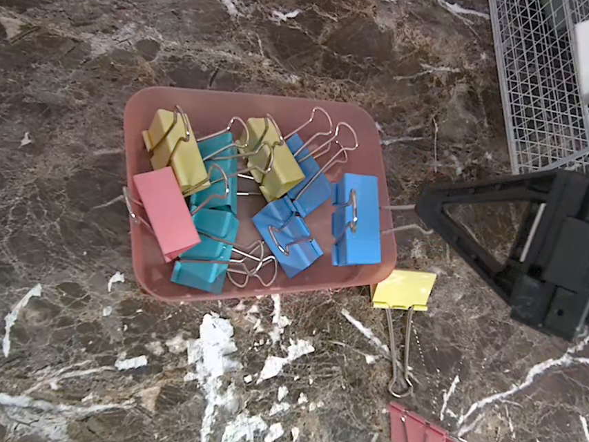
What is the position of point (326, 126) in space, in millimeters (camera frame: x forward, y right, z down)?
(375, 27, -70)

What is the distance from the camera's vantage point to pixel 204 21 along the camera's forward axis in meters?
0.388

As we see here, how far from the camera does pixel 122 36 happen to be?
14.25 inches

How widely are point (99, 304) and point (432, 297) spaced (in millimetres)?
256

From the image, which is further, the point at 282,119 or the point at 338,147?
the point at 338,147

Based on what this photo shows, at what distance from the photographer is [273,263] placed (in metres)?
0.350

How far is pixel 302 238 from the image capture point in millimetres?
346

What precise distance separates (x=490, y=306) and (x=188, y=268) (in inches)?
10.59

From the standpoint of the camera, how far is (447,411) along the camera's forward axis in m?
0.364

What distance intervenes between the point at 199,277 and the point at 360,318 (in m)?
0.131

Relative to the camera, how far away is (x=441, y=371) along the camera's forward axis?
37.2 centimetres

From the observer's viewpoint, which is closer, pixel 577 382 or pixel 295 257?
pixel 295 257

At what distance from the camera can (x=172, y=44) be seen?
0.373 metres

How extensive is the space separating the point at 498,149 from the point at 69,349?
406mm

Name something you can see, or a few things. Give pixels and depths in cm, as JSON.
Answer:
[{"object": "storage box", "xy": [256, 99], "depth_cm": 33.5}, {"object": "binder clips", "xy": [186, 160], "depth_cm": 31.7}, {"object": "blue clip", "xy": [357, 218], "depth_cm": 32.6}]

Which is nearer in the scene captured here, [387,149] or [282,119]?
[282,119]

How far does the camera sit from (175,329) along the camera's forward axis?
0.317 m

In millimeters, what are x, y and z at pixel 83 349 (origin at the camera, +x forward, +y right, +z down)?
(297, -129, 75)
